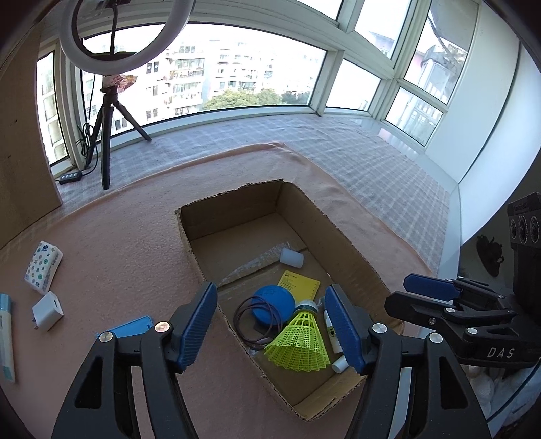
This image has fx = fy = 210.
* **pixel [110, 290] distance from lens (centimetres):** 19.6
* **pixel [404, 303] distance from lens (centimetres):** 11.3
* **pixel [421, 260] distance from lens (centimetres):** 35.2
